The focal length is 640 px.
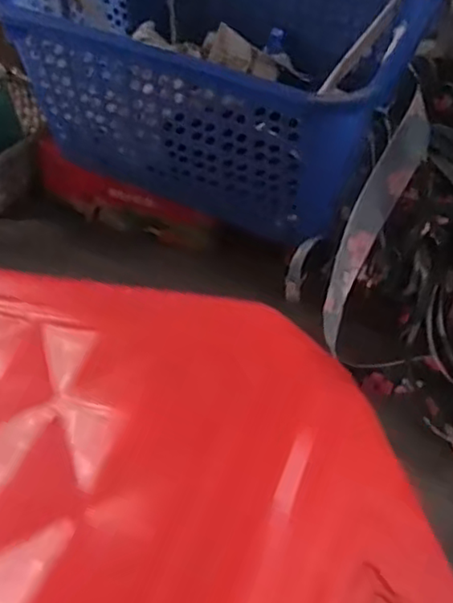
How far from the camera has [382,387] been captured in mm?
1026

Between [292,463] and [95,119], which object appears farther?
[95,119]

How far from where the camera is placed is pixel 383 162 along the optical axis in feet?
2.737

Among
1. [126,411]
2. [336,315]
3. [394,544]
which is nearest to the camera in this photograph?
[126,411]

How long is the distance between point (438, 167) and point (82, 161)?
26.31 inches

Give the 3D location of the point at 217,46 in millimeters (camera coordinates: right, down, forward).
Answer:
(-18, -491, 1222)

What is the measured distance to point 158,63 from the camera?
0.894 m

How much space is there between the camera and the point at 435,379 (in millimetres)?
988

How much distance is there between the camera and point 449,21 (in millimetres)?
994

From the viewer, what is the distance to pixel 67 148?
117.4 centimetres

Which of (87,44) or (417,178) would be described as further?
(87,44)

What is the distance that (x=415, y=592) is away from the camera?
364mm

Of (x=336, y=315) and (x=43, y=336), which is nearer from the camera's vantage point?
(x=43, y=336)

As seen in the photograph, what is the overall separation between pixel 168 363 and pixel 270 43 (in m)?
1.113

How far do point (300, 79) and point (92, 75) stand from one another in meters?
0.399

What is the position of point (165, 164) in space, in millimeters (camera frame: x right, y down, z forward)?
(-102, -228, 1060)

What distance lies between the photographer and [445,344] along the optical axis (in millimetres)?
888

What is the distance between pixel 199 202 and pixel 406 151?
405 mm

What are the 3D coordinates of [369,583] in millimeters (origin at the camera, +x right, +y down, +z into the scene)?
(63, 123, 286)

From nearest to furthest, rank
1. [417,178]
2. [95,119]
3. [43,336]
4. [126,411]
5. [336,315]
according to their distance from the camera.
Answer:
[126,411]
[43,336]
[417,178]
[336,315]
[95,119]

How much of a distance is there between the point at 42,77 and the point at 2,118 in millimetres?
292

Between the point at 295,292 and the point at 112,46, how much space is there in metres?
0.469

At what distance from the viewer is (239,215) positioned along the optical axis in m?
1.074
